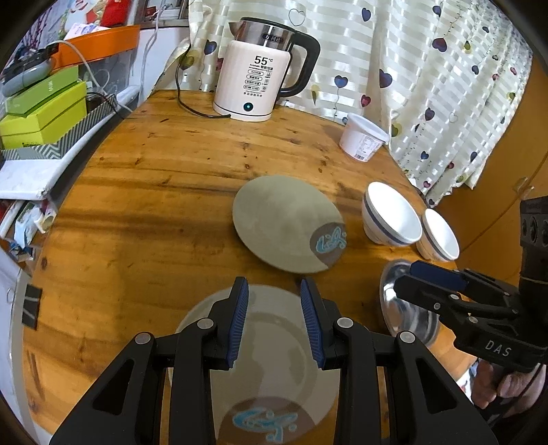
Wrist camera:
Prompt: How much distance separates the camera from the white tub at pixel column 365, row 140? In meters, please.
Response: Roughly 0.418 meters from the viewpoint.

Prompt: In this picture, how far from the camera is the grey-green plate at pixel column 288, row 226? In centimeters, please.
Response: 26.1 centimeters.

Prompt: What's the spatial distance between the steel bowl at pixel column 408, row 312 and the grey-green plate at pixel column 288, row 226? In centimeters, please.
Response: approx 21.5 centimeters

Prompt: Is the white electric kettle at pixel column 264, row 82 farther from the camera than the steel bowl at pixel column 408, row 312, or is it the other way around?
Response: The white electric kettle is the more distant one.

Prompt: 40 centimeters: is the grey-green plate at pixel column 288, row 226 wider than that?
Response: no

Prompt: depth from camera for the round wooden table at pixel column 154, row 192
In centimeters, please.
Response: Close to 23.9 centimeters.

